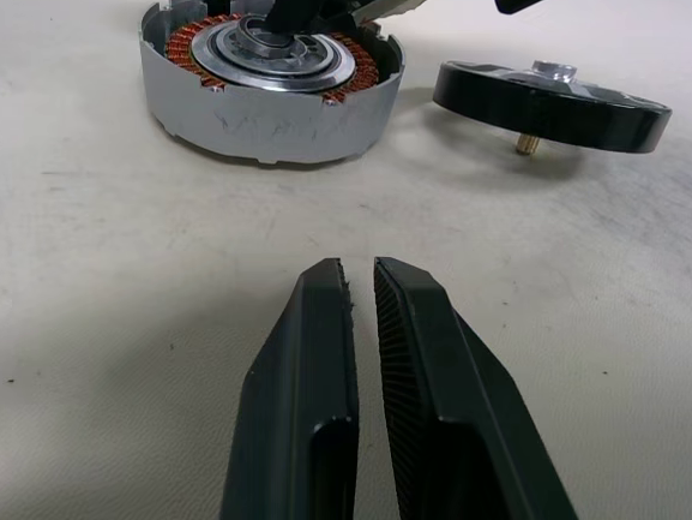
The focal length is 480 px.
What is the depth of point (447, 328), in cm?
7.0
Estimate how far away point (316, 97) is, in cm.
13.8
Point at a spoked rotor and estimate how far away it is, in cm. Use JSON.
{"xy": [549, 107], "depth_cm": 15.7}
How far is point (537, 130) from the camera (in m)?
0.16
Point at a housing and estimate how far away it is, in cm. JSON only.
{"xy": [272, 76], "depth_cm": 15.6}
